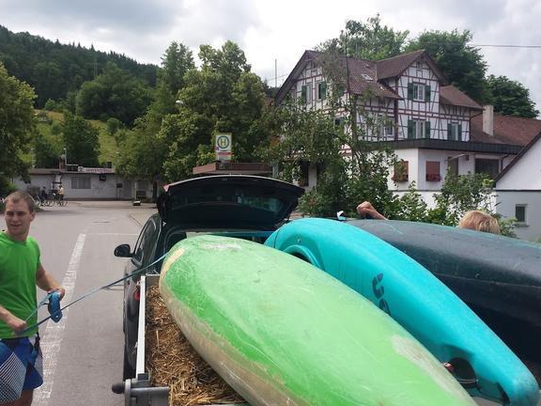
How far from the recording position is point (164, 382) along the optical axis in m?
2.71

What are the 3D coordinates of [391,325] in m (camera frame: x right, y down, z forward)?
(0.48, 0.49, 2.31)

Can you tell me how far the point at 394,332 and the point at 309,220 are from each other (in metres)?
1.66

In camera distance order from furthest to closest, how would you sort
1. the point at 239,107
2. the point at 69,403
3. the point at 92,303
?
1. the point at 239,107
2. the point at 92,303
3. the point at 69,403

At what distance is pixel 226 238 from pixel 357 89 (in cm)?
1584

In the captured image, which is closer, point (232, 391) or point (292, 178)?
point (232, 391)

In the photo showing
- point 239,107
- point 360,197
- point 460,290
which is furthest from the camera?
point 239,107

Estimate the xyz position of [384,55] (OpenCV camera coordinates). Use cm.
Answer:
(1295, -1668, 6598)

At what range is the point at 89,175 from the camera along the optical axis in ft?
217

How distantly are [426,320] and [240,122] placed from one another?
35372mm

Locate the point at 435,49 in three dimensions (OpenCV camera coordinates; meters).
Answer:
(19.30, -17.98, 67.93)

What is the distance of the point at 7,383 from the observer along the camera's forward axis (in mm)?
3386

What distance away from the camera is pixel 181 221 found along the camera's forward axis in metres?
5.57

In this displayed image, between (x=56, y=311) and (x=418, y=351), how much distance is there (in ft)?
7.73

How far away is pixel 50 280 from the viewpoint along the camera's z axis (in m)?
3.97

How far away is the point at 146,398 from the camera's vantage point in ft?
7.58

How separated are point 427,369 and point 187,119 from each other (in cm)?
3661

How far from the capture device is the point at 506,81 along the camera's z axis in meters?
73.8

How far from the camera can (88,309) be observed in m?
8.58

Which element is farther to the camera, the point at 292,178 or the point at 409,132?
the point at 409,132

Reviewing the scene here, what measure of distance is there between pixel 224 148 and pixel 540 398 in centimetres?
2136

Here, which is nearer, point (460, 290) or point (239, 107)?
point (460, 290)

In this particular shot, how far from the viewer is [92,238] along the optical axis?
19907 mm
